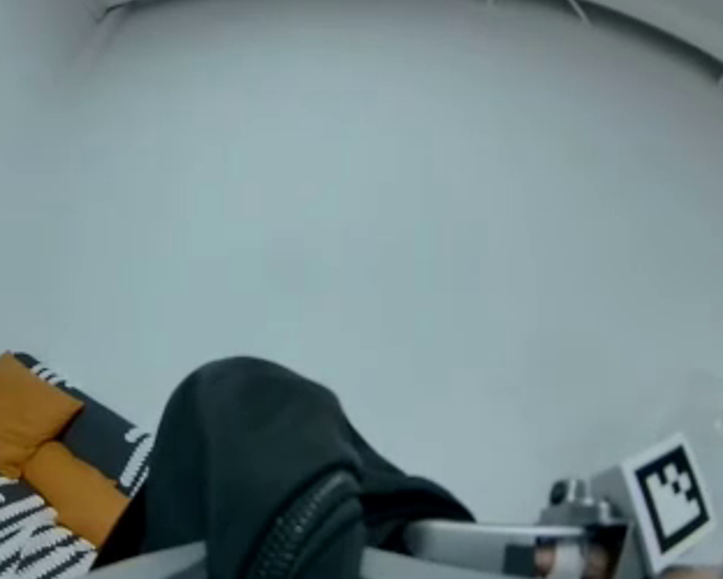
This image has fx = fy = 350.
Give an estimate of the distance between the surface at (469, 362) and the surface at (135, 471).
38.4 inches
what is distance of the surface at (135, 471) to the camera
29.5 inches
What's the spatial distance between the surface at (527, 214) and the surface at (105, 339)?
55.1 inches
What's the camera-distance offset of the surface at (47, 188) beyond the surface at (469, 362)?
11.0 inches
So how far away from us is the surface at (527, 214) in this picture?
41.2 inches
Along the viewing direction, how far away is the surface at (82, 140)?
50.2 inches
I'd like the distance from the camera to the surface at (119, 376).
36.9 inches
